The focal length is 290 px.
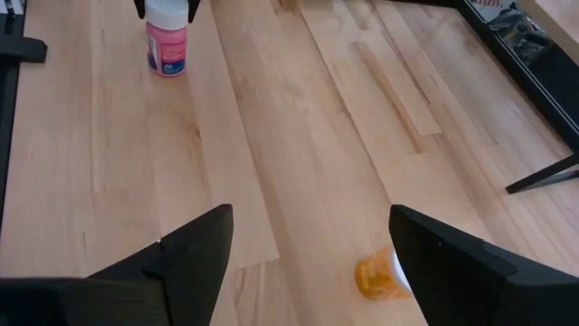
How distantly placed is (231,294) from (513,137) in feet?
1.54

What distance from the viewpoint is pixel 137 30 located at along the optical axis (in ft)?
1.11

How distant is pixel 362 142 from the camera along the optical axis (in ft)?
1.15

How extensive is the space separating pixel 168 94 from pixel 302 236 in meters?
0.20

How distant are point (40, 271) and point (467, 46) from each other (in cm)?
68.6

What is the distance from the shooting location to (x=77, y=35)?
31.1 centimetres

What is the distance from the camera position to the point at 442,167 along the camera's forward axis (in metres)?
0.37

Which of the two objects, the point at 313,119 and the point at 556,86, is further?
the point at 556,86

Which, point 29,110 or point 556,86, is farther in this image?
point 556,86

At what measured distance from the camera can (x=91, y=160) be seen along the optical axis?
25.2cm

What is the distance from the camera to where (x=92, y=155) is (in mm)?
254

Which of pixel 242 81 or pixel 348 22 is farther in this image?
pixel 348 22

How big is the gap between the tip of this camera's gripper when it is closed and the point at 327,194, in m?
0.19

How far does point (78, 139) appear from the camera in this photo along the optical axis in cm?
25.7

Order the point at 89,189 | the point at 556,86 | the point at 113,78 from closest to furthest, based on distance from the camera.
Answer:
the point at 89,189 < the point at 113,78 < the point at 556,86

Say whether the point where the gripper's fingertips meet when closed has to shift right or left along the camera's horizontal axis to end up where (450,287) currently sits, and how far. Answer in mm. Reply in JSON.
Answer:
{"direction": "right", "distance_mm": 31}

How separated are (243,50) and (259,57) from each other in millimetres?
21

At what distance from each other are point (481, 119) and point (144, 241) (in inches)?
18.98

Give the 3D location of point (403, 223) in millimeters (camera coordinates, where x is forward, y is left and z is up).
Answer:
(96, -38, -19)

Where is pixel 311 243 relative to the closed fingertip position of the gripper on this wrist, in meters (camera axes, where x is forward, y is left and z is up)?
(0.161, -0.010, -0.054)

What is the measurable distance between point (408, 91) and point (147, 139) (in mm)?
353

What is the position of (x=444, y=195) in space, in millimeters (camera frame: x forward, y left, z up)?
(347, -185, -36)

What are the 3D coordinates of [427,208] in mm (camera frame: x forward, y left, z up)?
(329, -156, -49)

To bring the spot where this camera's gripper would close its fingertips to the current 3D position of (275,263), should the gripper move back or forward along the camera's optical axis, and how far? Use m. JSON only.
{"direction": "forward", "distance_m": 0.143}

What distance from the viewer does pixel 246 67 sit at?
0.36 metres

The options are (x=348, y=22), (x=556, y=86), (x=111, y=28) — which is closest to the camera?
(x=111, y=28)

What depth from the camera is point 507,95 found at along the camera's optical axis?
504mm
